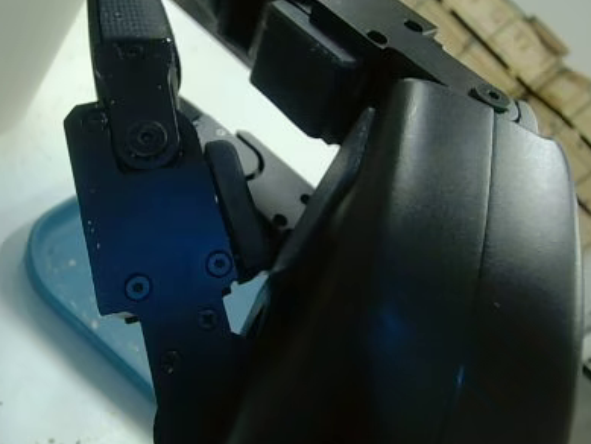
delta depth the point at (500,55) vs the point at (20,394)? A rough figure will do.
About 2333 mm.
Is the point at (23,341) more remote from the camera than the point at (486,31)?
No.
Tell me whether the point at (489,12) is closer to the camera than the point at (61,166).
No.
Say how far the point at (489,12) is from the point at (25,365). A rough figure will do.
About 2763 mm.
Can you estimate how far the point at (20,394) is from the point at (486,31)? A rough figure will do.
About 2759 mm.
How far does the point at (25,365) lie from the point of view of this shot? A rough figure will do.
About 163 mm.
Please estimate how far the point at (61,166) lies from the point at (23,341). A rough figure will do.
About 97 mm.
